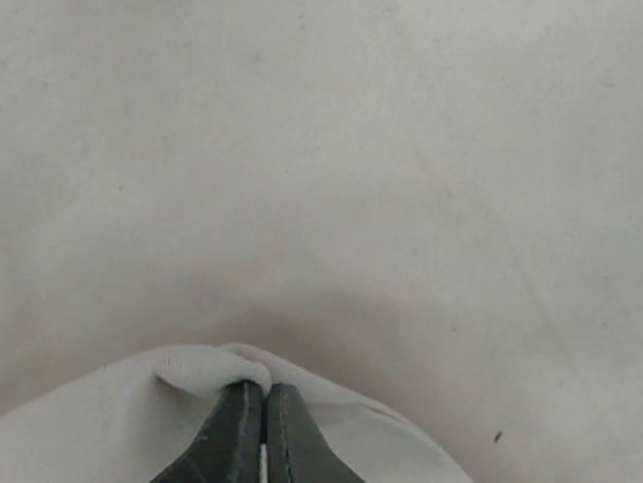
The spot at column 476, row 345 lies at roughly 21.0 centimetres from the camera.
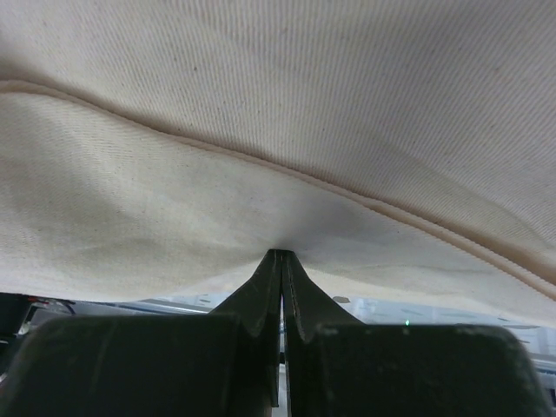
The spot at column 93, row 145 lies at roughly 8.0 centimetres from the camera.
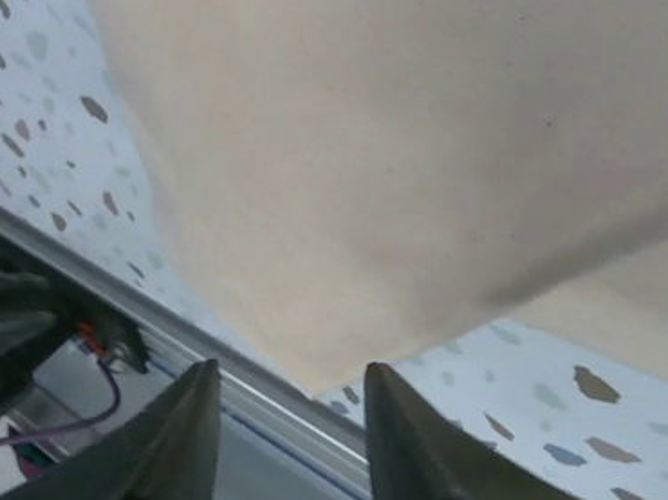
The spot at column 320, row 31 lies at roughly 19.2 centimetres from the camera.
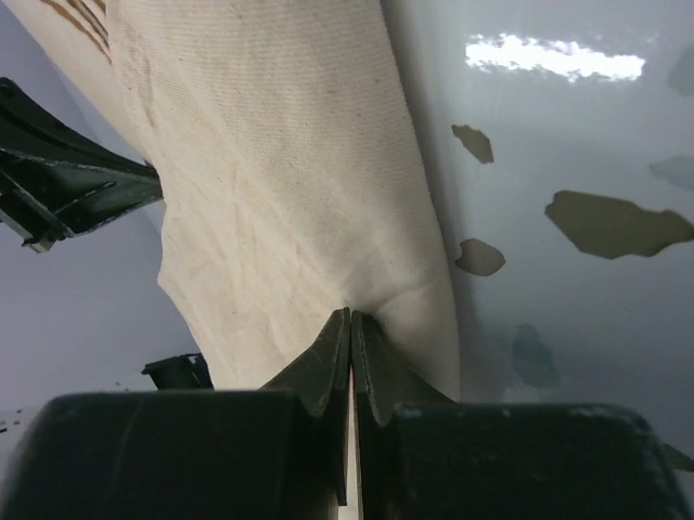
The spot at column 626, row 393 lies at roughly 7.1 centimetres from the camera.
